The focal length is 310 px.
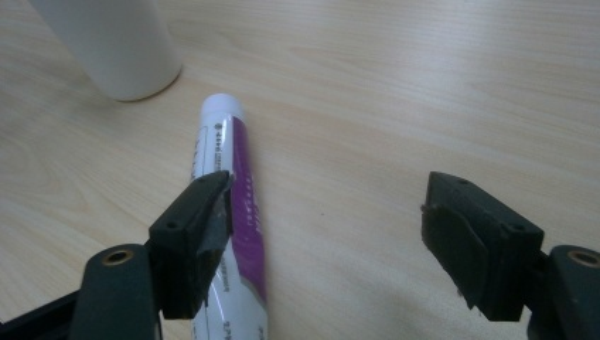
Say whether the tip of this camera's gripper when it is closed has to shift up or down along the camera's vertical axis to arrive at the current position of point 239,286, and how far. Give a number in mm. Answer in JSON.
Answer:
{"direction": "down", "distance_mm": 38}

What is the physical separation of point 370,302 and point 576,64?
20.3cm

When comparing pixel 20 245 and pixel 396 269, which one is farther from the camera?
pixel 20 245

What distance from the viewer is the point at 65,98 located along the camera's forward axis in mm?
270

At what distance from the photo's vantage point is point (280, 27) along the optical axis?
28.3 cm

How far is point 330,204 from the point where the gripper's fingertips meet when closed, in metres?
0.053

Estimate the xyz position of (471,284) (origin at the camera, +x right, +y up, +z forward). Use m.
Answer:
(0.042, -0.028, 0.074)

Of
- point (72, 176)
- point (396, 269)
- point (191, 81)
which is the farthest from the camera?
point (191, 81)

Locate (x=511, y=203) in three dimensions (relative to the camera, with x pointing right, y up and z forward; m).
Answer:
(0.102, -0.016, 0.147)

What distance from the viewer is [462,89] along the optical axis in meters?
0.198

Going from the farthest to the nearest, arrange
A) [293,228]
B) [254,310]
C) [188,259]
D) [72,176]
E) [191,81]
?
[191,81]
[72,176]
[293,228]
[254,310]
[188,259]

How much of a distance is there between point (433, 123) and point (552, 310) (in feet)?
0.463

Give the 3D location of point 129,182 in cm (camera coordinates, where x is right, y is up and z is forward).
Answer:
(-10.9, -0.8, 19.6)

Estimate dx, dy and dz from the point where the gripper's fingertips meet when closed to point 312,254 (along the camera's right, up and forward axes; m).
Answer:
(-0.003, -0.034, 0.036)

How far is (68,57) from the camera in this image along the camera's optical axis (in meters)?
0.319

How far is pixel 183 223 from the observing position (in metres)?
0.067

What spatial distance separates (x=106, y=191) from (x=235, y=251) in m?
0.119

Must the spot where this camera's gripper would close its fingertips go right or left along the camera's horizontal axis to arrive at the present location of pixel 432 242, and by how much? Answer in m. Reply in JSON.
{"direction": "right", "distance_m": 0.031}

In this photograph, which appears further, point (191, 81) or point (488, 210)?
point (191, 81)

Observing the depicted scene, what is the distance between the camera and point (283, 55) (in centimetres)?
25.4

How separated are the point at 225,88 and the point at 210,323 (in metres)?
0.180

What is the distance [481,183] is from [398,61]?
0.113m

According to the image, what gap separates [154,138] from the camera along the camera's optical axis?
0.218m

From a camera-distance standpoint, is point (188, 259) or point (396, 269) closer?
point (188, 259)

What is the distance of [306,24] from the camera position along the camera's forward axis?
0.913 feet

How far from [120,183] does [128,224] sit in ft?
0.115

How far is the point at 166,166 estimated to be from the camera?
20.0cm
